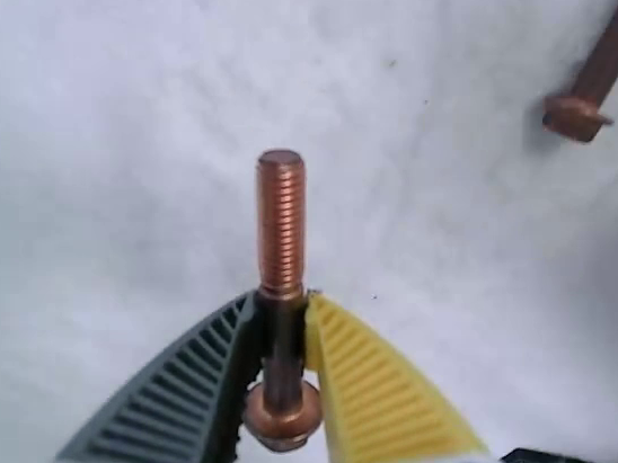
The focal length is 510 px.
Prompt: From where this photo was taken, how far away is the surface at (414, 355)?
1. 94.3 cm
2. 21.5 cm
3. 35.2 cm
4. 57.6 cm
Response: 2

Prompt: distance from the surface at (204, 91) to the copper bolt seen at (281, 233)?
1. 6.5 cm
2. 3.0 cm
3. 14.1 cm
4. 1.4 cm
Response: 1

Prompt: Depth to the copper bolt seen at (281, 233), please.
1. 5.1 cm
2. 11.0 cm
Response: 2

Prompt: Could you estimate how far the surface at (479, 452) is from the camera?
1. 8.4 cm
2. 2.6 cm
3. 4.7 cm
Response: 1

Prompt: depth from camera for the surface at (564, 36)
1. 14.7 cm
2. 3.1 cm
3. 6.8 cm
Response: 1

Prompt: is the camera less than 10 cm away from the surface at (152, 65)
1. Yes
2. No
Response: 2

